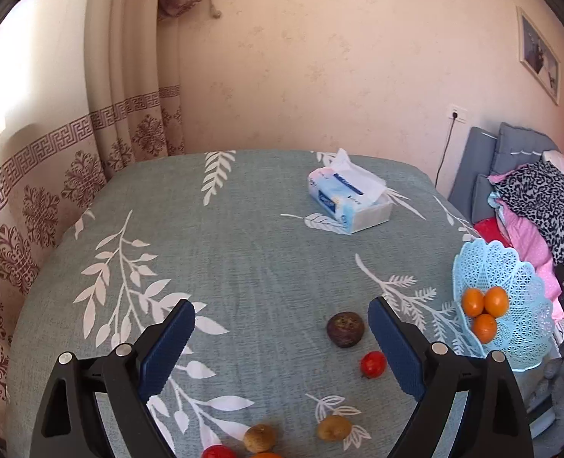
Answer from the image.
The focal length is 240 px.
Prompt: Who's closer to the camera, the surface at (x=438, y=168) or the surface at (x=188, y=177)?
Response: The surface at (x=188, y=177) is closer to the camera.

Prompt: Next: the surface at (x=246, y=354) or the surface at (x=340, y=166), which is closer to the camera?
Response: The surface at (x=246, y=354).

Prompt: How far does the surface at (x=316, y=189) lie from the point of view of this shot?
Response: Close to 0.394 metres.

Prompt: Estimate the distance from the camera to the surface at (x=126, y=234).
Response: The camera is 0.311 metres from the surface at (x=126, y=234).

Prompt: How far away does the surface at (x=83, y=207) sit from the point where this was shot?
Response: That's 0.399 metres.

